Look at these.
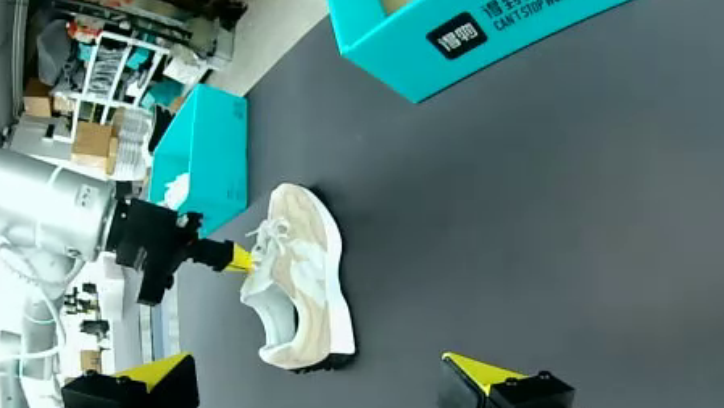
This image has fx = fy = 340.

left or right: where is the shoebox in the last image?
left
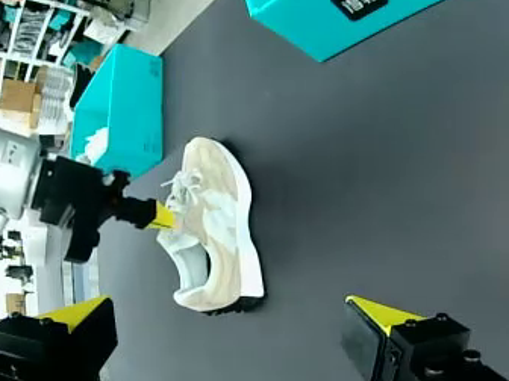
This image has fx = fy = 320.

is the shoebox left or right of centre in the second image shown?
left
